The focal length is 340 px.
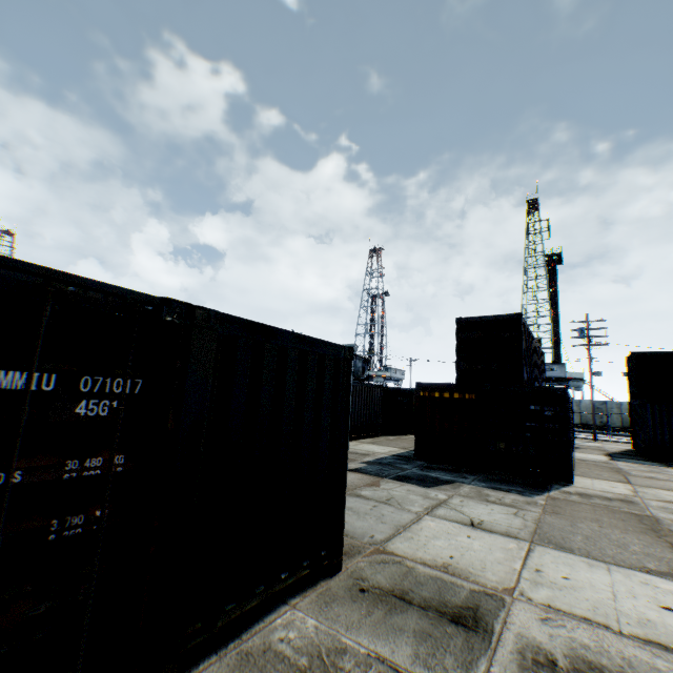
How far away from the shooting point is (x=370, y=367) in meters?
72.2

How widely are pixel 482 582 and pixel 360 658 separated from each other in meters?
2.25

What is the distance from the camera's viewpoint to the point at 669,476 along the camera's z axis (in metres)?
12.8

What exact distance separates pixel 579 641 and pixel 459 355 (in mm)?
11949

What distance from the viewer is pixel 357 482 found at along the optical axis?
30.0 feet

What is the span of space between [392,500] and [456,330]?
9.21m

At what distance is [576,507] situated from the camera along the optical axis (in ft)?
26.5

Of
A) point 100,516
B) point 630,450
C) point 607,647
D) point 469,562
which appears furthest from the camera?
point 630,450

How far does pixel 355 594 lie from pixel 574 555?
153 inches

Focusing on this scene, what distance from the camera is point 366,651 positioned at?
3105 mm

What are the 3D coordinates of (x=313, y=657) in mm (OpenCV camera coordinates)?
(-201, 2858, 2994)

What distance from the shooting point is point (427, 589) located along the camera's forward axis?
165 inches

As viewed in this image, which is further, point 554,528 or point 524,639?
point 554,528

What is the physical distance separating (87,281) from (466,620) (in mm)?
4839

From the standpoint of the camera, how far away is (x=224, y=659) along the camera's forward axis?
9.54ft

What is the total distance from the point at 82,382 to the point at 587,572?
6716 millimetres

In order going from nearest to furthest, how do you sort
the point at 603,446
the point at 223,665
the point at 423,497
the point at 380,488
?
the point at 223,665 → the point at 423,497 → the point at 380,488 → the point at 603,446

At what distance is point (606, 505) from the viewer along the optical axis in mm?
8406

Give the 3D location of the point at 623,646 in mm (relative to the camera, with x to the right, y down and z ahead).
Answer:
(2886, 3119, 3389)

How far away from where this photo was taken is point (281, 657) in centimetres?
297

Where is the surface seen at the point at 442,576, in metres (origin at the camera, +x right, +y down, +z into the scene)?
(1.41, 3.22, 4.50)

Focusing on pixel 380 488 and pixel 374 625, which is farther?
pixel 380 488
